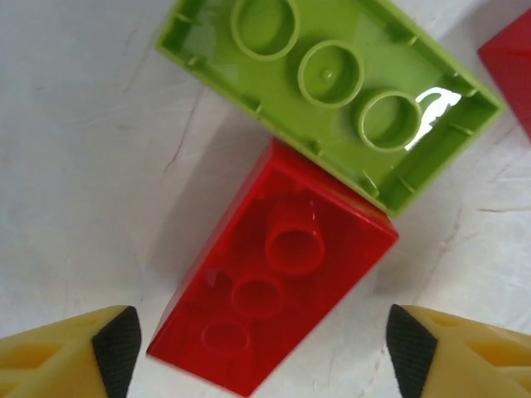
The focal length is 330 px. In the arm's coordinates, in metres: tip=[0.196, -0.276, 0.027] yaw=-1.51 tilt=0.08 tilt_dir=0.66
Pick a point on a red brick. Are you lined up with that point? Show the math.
Red brick: pixel (274, 265)
Where the gripper would land: (263, 323)
Gap right in the picture ≈ 0.003 m
Gap up in the picture ≈ 0.026 m
Picture right, in the arm's axes = (cos(yaw), sin(yaw)) = (cos(-1.51), sin(-1.51)) = (0.061, -0.998)
Picture up, in the arm's axes = (-sin(yaw), cos(yaw)) = (0.998, 0.061)
Move = gap right · picture right + gap up · picture up = 0.003 · (0.061, -0.998) + 0.026 · (0.998, 0.061) = (0.026, -0.001) m
Goal = tip + move = (0.196, -0.276) + (0.026, -0.001) = (0.222, -0.277) m
Length of the move = √(0.026² + (-0.001)²) = 0.026 m
Lined up (within 0.02 m)? 0.026 ≥ 0.02, so no
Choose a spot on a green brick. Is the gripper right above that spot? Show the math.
Green brick: pixel (332, 91)
Where the gripper would land: (263, 323)
Gap right in the picture ≈ 0.015 m
Gap up in the picture ≈ 0.062 m
Picture right, in the arm's axes = (cos(yaw), sin(yaw)) = (cos(-1.51), sin(-1.51)) = (0.061, -0.998)
Picture up, in the arm's axes = (-sin(yaw), cos(yaw)) = (0.998, 0.061)
Move = gap right · picture right + gap up · picture up = 0.015 · (0.061, -0.998) + 0.062 · (0.998, 0.061) = (0.063, -0.011) m
Goal = tip + move = (0.196, -0.276) + (0.063, -0.011) = (0.259, -0.287) m
Length of the move = √(0.063² + (-0.011)²) = 0.064 m
Lined up (within 0.02 m)? 0.064 ≥ 0.02, so no
